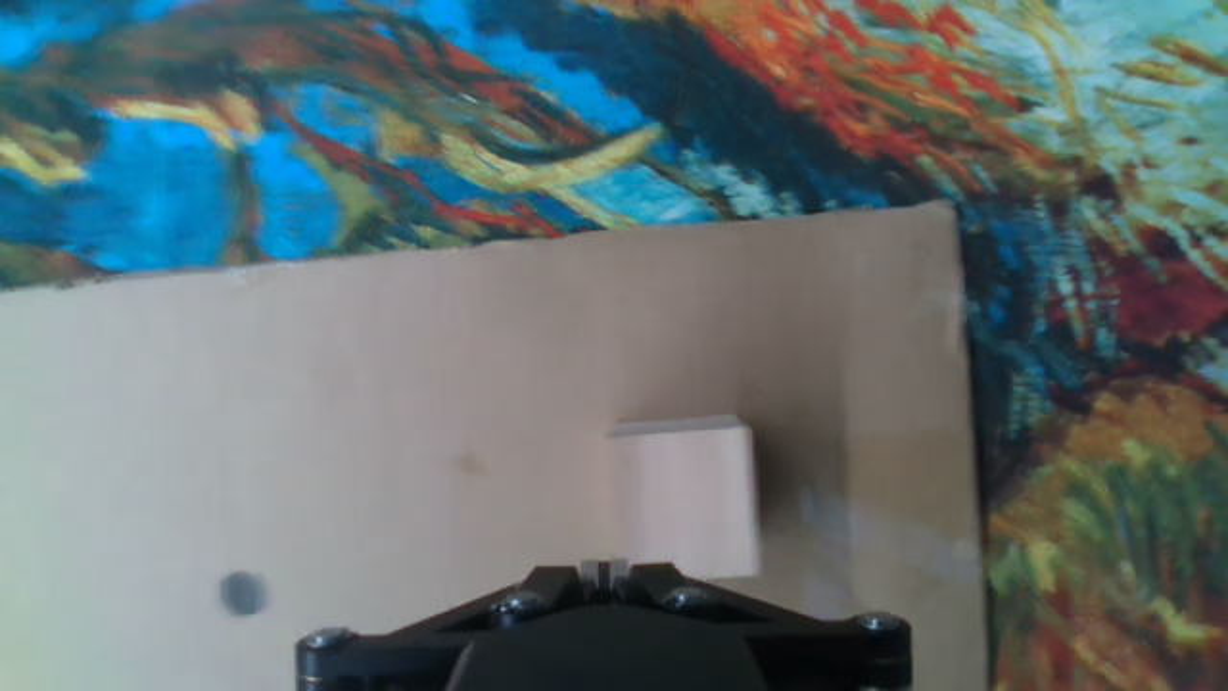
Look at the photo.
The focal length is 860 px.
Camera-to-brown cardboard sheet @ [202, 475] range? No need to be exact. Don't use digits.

Forty-one centimetres

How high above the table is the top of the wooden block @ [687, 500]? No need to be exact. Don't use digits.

Six centimetres

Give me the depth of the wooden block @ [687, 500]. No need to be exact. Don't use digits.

Thirty-five centimetres

